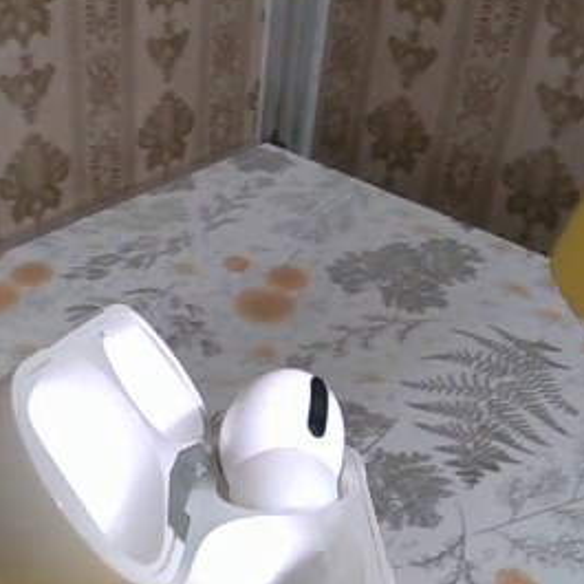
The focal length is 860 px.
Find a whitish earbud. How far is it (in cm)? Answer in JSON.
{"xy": [280, 428], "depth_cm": 9.3}
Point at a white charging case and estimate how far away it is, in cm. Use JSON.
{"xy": [84, 505], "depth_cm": 6.4}
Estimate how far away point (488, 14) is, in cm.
68.0
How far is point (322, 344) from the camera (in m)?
0.545
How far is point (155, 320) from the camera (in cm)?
55.2
